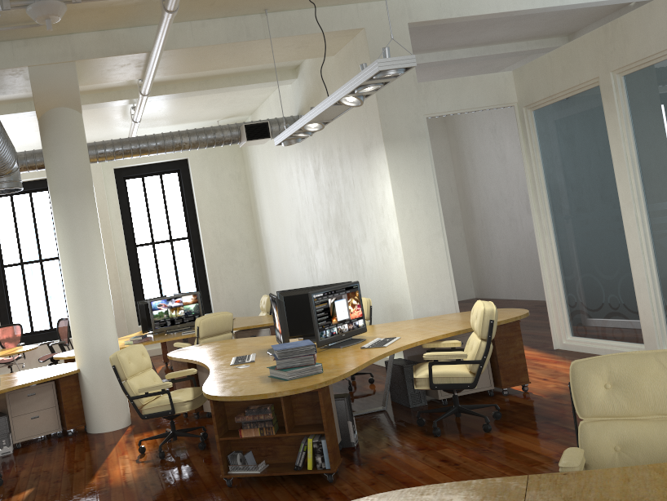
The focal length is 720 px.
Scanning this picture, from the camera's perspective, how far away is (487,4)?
9.28 m

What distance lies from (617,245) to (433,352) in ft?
10.5

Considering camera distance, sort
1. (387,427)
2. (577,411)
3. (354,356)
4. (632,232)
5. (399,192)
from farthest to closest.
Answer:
(399,192) > (632,232) > (387,427) > (354,356) > (577,411)

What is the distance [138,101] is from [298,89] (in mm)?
2684

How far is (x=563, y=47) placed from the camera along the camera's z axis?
8.45 meters

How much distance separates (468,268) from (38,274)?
1188cm

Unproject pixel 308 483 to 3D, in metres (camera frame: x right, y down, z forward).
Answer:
(-0.19, 1.69, 5.31)

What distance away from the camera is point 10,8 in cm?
635

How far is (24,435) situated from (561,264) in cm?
653

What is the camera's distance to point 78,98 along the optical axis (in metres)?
7.79

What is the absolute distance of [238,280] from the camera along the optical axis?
15.1 m

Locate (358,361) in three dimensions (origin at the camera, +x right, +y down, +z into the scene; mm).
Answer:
(185, 877, 5873)

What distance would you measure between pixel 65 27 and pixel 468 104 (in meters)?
4.80

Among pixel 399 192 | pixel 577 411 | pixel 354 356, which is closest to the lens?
pixel 577 411

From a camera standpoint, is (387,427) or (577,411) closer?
(577,411)

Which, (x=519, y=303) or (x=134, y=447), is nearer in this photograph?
(x=134, y=447)

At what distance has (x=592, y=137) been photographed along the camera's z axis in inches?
331

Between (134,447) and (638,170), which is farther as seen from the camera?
(638,170)

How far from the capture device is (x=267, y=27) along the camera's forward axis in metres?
8.35

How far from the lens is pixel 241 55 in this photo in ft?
28.8

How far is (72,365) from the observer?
325 inches

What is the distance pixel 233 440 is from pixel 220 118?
9.35 metres

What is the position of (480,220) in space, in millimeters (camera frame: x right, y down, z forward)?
(3035, -629, 16158)
